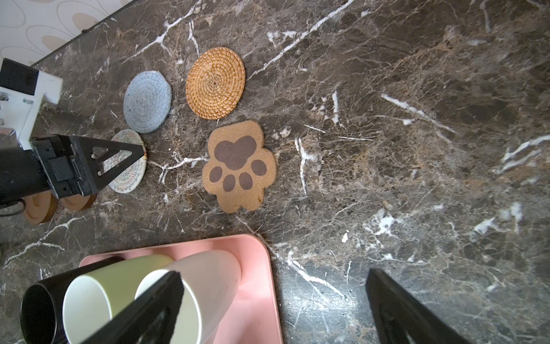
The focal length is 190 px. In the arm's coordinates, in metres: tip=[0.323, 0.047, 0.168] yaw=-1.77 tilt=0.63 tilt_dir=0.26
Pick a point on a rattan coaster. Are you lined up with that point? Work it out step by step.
Rattan coaster: at (214, 86)
Spot straight below the gripper: (313, 225)
Gap right in the picture ≈ -0.148 m
Gap up in the picture ≈ 0.191 m
Picture right, in the arm's axes = (cos(yaw), sin(yaw)) = (cos(-1.77), sin(-1.77)) = (-0.198, -0.980)
Picture up, in the arm's axes = (-sin(yaw), cos(yaw)) = (0.980, -0.198)
Move = gap right × picture right + gap up × picture up = -0.148 × (-0.198, -0.980) + 0.191 × (0.980, -0.198) = (0.216, 0.107) m
Goal = tip + move = (0.323, 0.047) + (0.216, 0.107) = (0.539, 0.154) m
Distance to move = √(0.216² + 0.107²) = 0.241 m
Lined up (within 0.02 m)? 0.241 ≥ 0.02, so no
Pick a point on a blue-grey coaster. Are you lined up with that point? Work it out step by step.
Blue-grey coaster: at (147, 97)
Spot straight below the gripper: (313, 225)
Gap right in the picture ≈ -0.285 m
Gap up in the picture ≈ 0.192 m
Picture right, in the arm's axes = (cos(yaw), sin(yaw)) = (cos(-1.77), sin(-1.77)) = (-0.198, -0.980)
Picture up, in the arm's axes = (-sin(yaw), cos(yaw)) = (0.980, -0.198)
Move = gap right × picture right + gap up × picture up = -0.285 × (-0.198, -0.980) + 0.192 × (0.980, -0.198) = (0.245, 0.241) m
Goal = tip + move = (0.323, 0.047) + (0.245, 0.241) = (0.568, 0.288) m
Distance to move = √(0.245² + 0.241²) = 0.344 m
Lined up (within 0.02 m)? 0.344 ≥ 0.02, so no
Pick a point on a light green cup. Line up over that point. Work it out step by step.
Light green cup: at (84, 313)
Spot straight below the gripper: (313, 225)
Gap right in the picture ≈ -0.266 m
Gap up in the picture ≈ -0.100 m
Picture right, in the arm's axes = (cos(yaw), sin(yaw)) = (cos(-1.77), sin(-1.77)) = (-0.198, -0.980)
Picture up, in the arm's axes = (-sin(yaw), cos(yaw)) = (0.980, -0.198)
Move = gap right × picture right + gap up × picture up = -0.266 × (-0.198, -0.980) + (-0.100) × (0.980, -0.198) = (-0.045, 0.280) m
Goal = tip + move = (0.323, 0.047) + (-0.045, 0.280) = (0.278, 0.327) m
Distance to move = √((-0.045)² + 0.280²) = 0.284 m
Lined up already (within 0.02 m)? 0.284 ≥ 0.02, so no
